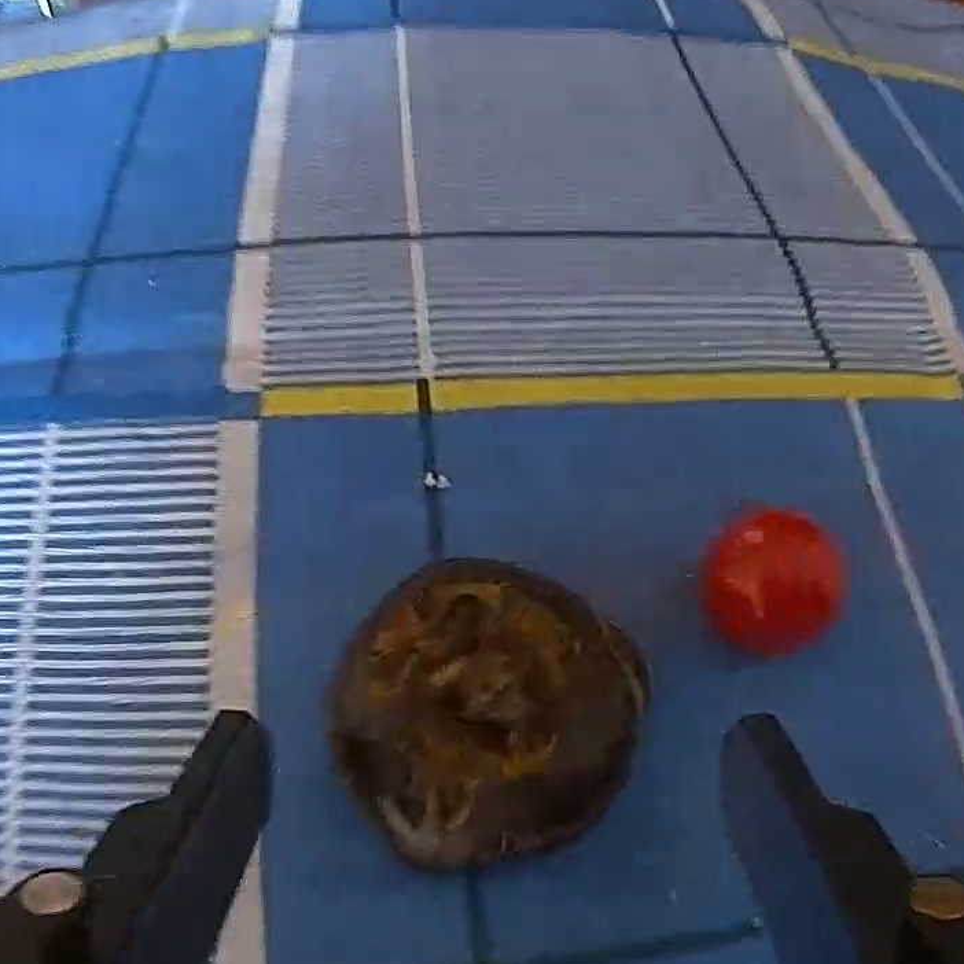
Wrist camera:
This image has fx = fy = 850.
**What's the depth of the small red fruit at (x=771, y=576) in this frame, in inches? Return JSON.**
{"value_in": 5.4}

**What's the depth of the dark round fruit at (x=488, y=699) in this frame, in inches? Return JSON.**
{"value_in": 4.6}

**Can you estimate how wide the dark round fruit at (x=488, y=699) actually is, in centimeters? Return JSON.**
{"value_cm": 4.5}

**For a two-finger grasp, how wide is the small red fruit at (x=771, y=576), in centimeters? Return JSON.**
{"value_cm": 2.6}

